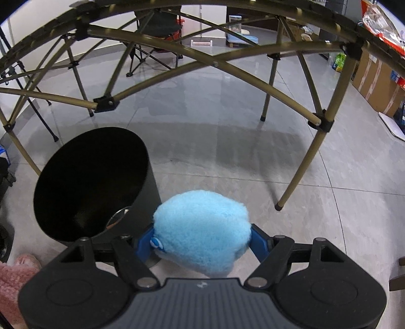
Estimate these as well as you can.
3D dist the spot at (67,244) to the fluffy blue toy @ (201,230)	18.9 cm
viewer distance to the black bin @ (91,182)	36.8 cm
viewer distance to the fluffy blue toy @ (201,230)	11.7 cm
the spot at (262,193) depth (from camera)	54.6 cm
